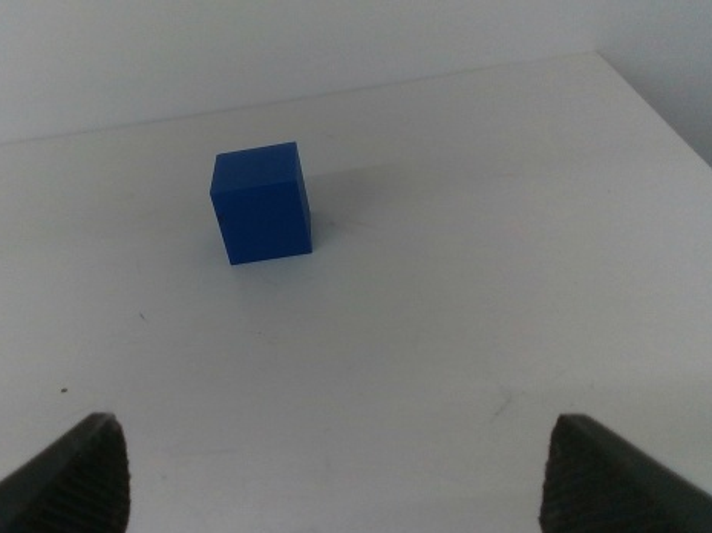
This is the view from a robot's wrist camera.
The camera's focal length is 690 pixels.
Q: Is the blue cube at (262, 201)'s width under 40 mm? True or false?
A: false
